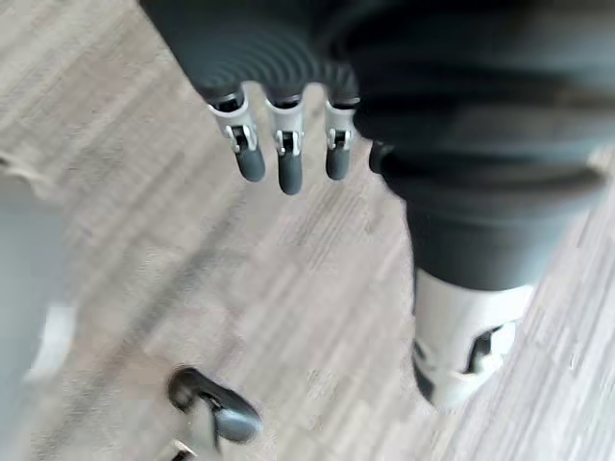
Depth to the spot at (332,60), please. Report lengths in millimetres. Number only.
68

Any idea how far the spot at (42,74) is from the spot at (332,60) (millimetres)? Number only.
639

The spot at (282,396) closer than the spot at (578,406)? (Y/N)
Y.

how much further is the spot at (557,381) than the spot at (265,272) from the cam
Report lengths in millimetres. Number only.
333

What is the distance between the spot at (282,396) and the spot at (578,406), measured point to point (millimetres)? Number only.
1030

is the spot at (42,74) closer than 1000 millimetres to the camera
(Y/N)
Y.

